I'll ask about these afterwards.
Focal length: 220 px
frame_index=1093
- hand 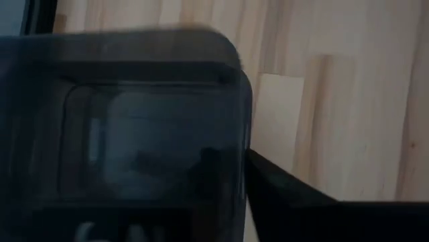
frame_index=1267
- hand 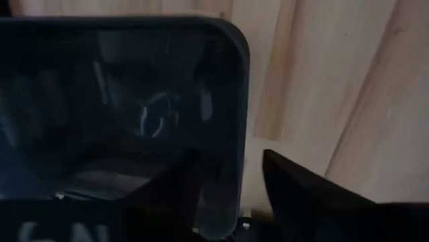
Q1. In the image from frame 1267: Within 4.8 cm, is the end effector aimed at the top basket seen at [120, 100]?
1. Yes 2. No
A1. 2

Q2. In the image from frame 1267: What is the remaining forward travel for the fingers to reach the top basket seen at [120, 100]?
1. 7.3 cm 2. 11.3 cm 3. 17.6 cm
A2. 2

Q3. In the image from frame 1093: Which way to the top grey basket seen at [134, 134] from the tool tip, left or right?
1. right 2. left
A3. 2

